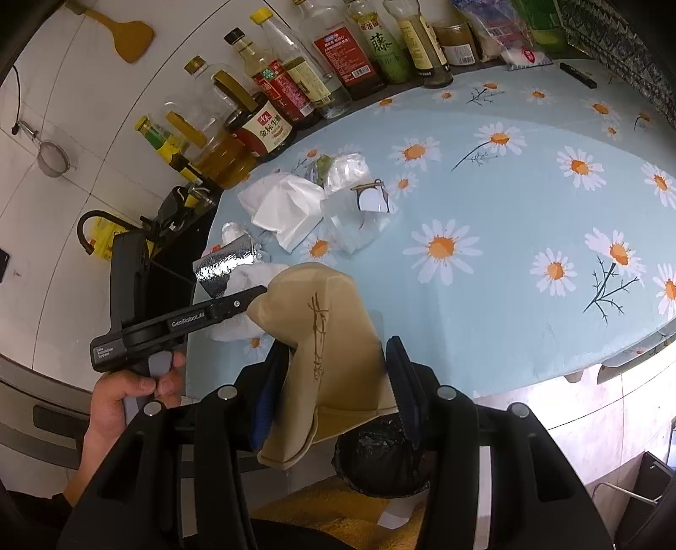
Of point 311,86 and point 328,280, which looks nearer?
point 328,280

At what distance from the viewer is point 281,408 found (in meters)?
0.090

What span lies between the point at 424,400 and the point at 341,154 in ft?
1.136

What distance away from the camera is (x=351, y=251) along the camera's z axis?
0.256m

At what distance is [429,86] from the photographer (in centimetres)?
30.1

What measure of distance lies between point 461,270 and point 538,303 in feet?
0.234

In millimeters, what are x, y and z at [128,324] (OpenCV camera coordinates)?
(-158, 33, 150)

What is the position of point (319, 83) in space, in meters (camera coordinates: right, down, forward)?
(-0.025, -0.318, 0.331)

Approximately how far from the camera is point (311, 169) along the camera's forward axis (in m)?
0.325

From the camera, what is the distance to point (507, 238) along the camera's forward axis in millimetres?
180

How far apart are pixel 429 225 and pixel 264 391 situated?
0.668 feet

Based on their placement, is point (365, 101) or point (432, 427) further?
point (365, 101)

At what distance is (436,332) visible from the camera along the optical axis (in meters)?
0.188

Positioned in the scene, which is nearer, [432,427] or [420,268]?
[432,427]

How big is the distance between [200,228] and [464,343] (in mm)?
614

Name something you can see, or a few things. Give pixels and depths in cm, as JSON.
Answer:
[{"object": "black-lined bin", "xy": [380, 461], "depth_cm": 51.9}]

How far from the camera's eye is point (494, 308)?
0.169m

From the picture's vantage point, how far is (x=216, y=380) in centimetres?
29.9
